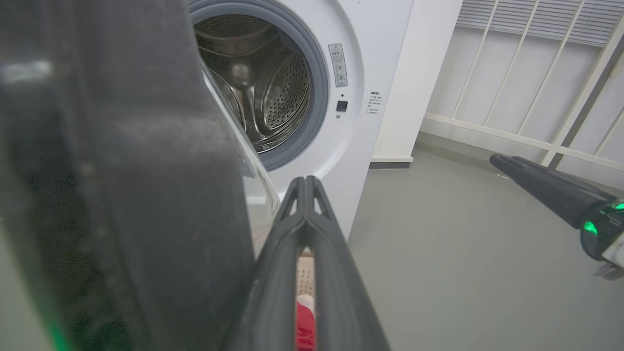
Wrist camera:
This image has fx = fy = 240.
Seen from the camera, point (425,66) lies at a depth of 115.6cm.
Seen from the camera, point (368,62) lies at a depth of 46.8cm.
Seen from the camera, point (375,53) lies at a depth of 46.2cm.
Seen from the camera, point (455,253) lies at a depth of 84.3cm.
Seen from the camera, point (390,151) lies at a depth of 135.4cm.
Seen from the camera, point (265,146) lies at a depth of 55.8cm.
